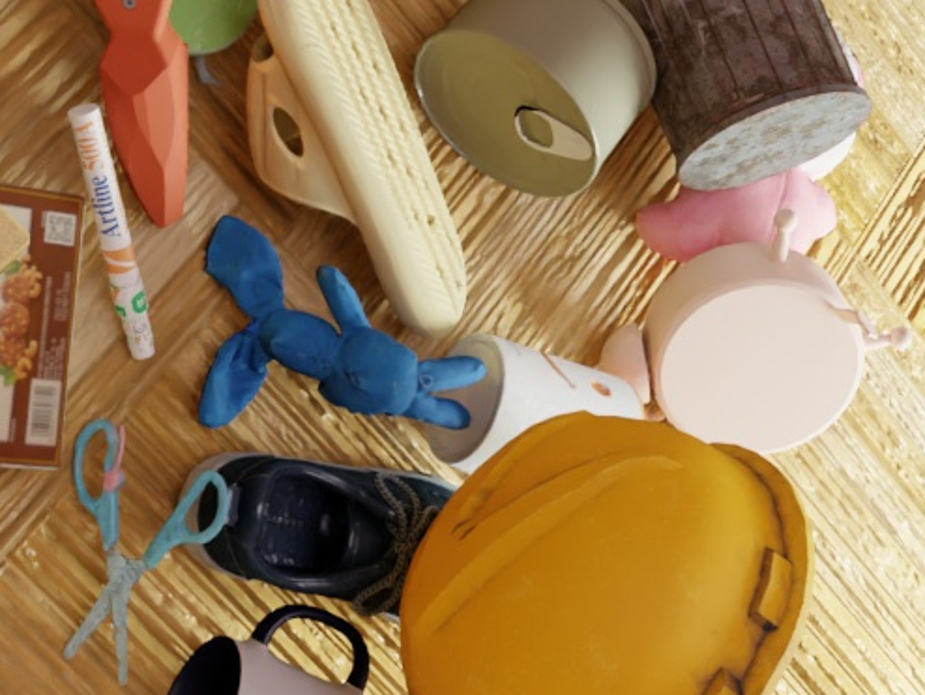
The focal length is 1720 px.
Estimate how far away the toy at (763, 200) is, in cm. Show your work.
Edges: (636, 215), (855, 140)
Physical span across the line of sight ≈ 15.5 cm
Span in pixels = sqrt((855 - 636)^2 + (215 - 140)^2) = 231 px
Depth = focal length * physical span / span in pixels = 1720 * 15.5 / 231 = 115.4 cm
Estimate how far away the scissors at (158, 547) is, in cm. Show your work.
Edges: (122, 428), (122, 685)
Physical span across the line of sight ≈ 13.2 cm
Span in pixels = 685 - 428 = 257 px
Depth = focal length * physical span / span in pixels = 1720 * 13.2 / 257 = 88.3 cm
